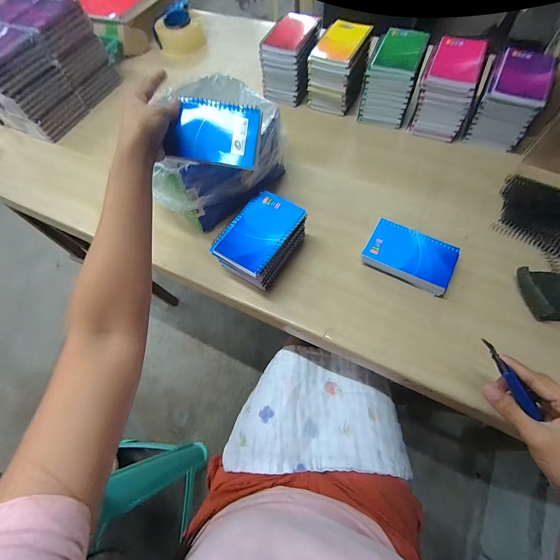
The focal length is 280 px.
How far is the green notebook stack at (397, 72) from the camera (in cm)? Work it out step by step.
Edge pixels: (405, 29), (376, 124)
Real size ≈ 20.8 cm
Size in the image = √((405 − 376)² + (124 − 29)²) = 99 px
Distance = focal length × real size / size in the image = 280 × 20.8 / 99 = 58.8 cm
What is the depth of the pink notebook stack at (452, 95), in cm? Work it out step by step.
Edge pixels: (464, 37), (432, 137)
Real size ≈ 20.7 cm
Size in the image = √((464 − 432)² + (137 − 37)²) = 105 px
Distance = focal length × real size / size in the image = 280 × 20.7 / 105 = 55.2 cm
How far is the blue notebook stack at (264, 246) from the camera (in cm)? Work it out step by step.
Edge pixels: (286, 200), (234, 274)
Real size ≈ 14.5 cm
Size in the image = √((286 − 234)² + (274 − 200)²) = 90 px
Distance = focal length × real size / size in the image = 280 × 14.5 / 90 = 45.1 cm
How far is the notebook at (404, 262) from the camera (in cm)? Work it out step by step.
Edge pixels: (369, 239), (452, 274)
Real size ≈ 14.5 cm
Size in the image = √((452 − 369)² + (274 − 239)²) = 90 px
Distance = focal length × real size / size in the image = 280 × 14.5 / 90 = 45.1 cm
